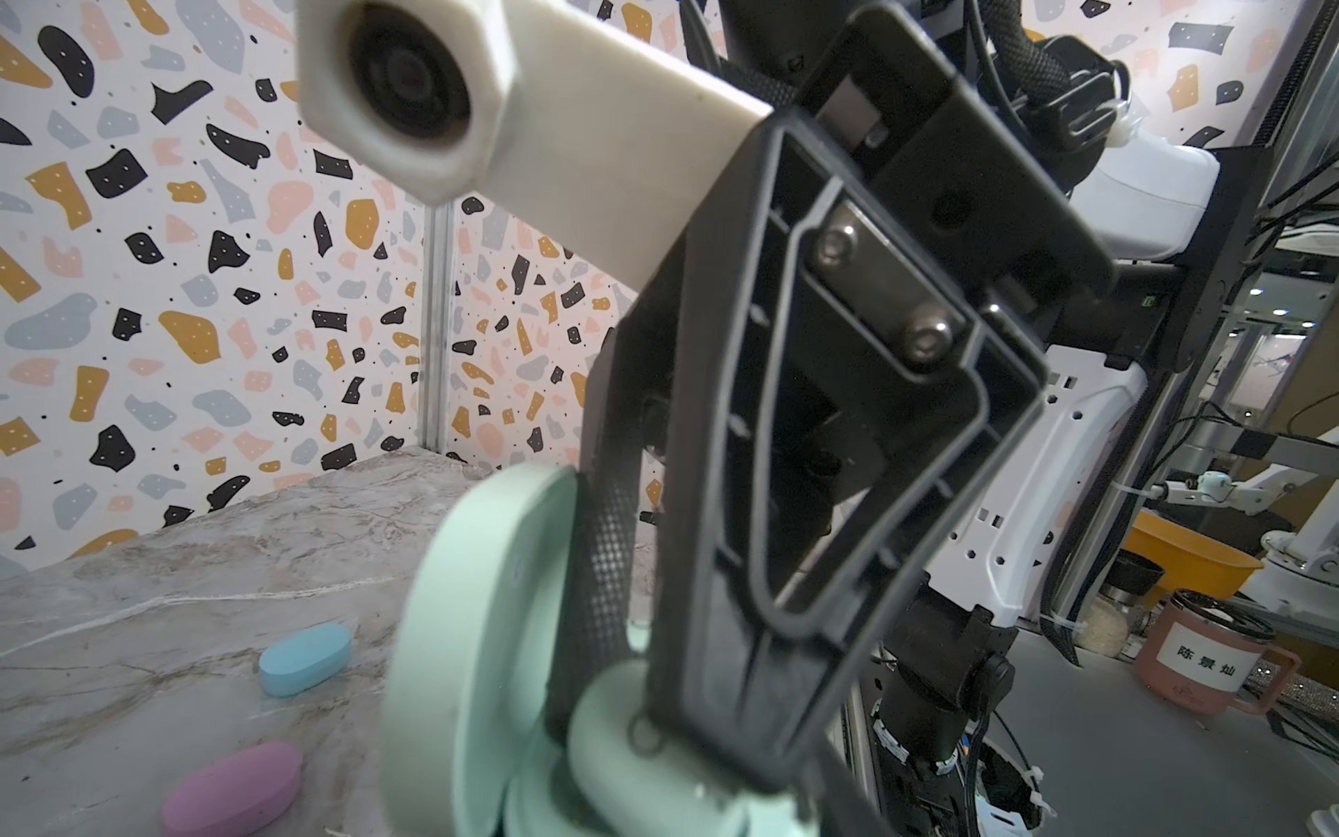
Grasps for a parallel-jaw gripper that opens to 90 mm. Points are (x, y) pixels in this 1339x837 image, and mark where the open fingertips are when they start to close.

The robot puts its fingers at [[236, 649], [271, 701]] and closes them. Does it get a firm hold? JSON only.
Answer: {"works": false, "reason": "slips"}

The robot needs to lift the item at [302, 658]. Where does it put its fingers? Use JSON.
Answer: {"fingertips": [[258, 656], [306, 708]]}

